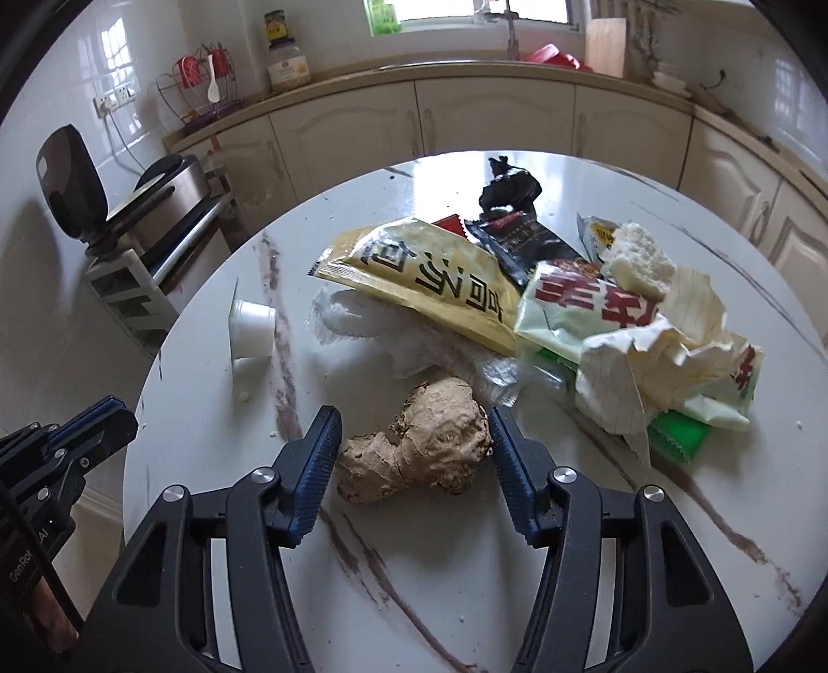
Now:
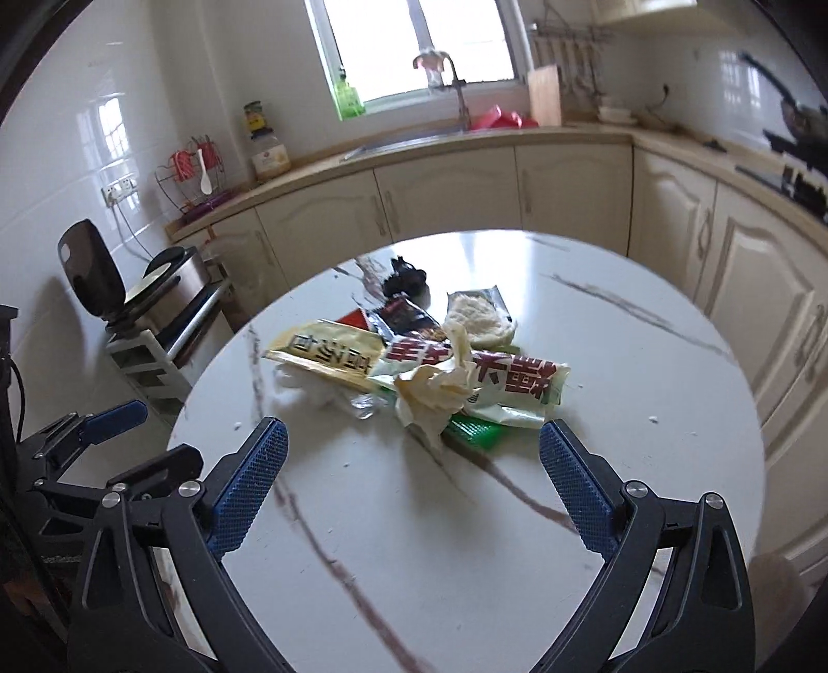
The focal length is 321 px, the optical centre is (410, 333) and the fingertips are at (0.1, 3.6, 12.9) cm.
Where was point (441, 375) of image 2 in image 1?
[704, 352]
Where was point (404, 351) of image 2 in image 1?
[567, 291]
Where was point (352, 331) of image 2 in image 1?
[466, 244]
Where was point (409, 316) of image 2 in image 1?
[535, 238]
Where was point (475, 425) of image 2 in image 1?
[674, 423]
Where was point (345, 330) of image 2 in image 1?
[456, 241]
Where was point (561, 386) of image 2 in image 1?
[757, 376]
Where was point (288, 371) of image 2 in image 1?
[356, 306]
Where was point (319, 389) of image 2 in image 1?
[412, 342]
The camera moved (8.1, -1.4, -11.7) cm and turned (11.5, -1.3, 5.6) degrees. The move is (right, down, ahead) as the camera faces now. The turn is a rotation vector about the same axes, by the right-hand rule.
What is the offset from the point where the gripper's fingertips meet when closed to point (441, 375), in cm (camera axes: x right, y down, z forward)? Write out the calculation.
Same point in image 1: (704, 352)
Lens distortion: too large to triangulate
Estimated depth ≈ 18.4 cm
Right of the camera = (x - centre x) * depth / focal length = (441 - 410) * 18.4 / 321 = 1.8 cm
Down from the camera = (y - centre y) * depth / focal length = (375 - 333) * 18.4 / 321 = 2.4 cm
From the fingertips = (right, down, depth) - fingertips = (1.8, 2.4, 18.4) - (0.1, 3.6, 12.9) = (1.7, -1.2, 5.5) cm
Between the fingers? no
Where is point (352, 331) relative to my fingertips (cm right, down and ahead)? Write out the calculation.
Same point in image 1: (466, 244)
Lens distortion: small
With the camera's turn undone = (466, 244) rotated by (-11.5, 1.3, -5.6) degrees = (466, 305)
Shift in x = 466 - 352 = 114 px
Pixels from centre = 466 - 410 = 56 px
Depth = (focal length * move right - pixels from centre * move ahead) / shift = (321 * 8.1 - 56 * (-11.7)) / 114 = (2600.1 - (-655.2)) / 114 = 3255.3 / 114 = 28.6 cm
Right of the camera = (x - centre x) * depth / focal length = (352 - 410) * 28.6 / 321 = -5.2 cm
Down from the camera = (y - centre y) * depth / focal length = (331 - 333) * 28.6 / 321 = -0.2 cm
From the fingertips = (right, down, depth) - fingertips = (-5.2, -0.2, 28.6) - (0.1, 3.6, 12.9) = (-5.3, -3.8, 15.7) cm
Between the fingers? no
